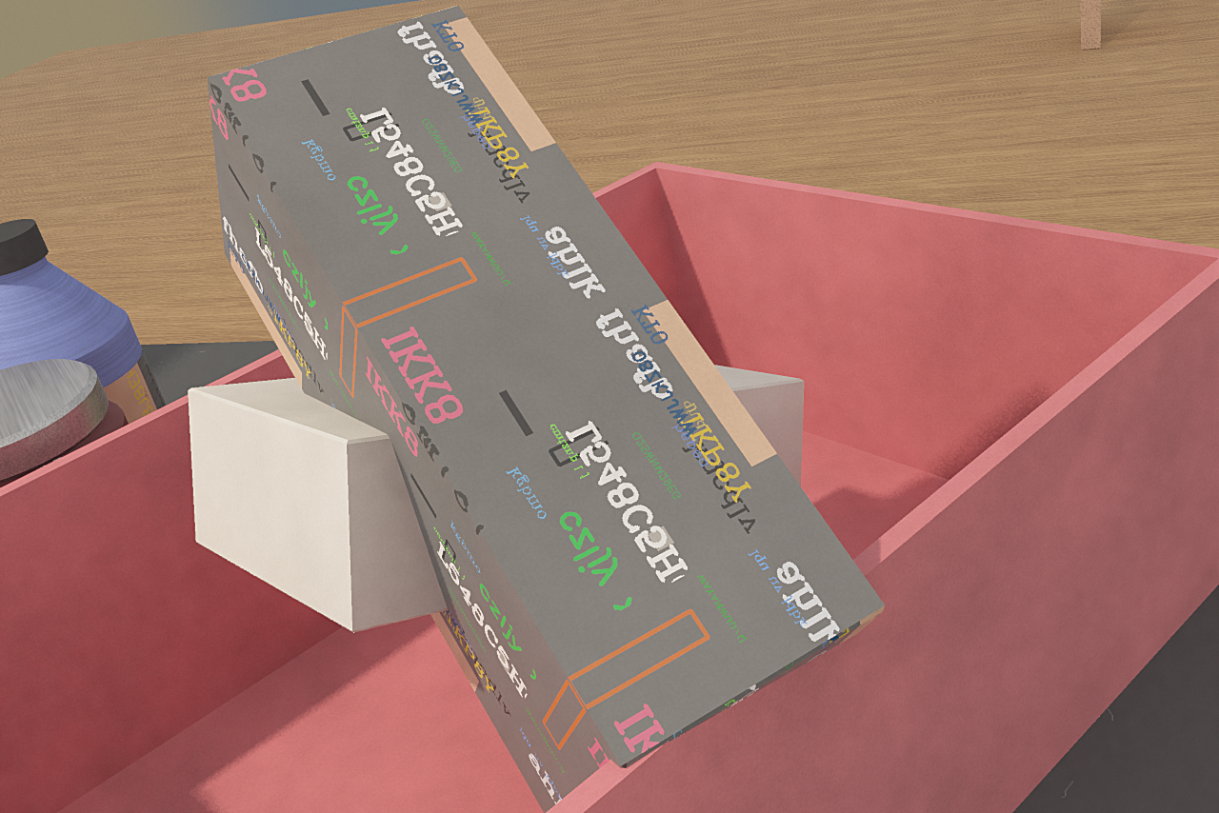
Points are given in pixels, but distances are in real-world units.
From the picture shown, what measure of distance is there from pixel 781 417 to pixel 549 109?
126.16 inches

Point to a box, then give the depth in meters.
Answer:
(523,398), 0.281 meters

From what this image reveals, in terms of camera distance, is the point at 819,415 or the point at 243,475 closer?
the point at 243,475

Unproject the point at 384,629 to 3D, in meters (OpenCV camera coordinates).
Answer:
(-0.089, 0.088, 0.498)

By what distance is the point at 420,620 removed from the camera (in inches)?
19.63

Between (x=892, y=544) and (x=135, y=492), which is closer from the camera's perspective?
(x=892, y=544)

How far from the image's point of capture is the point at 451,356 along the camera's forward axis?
0.926 feet

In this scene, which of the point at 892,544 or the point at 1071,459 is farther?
the point at 1071,459

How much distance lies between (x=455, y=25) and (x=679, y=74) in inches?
129.64

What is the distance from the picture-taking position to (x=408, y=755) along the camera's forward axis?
43.3cm

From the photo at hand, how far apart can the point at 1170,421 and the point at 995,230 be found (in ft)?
0.319

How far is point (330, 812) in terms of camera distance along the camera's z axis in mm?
416

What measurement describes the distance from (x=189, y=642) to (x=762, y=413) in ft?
0.765

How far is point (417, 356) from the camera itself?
0.281 meters

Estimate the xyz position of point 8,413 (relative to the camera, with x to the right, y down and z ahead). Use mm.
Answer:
(-208, 2, 436)

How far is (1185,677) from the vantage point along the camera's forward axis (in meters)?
0.398

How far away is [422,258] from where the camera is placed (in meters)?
0.294

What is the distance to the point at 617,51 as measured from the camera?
388.6 cm
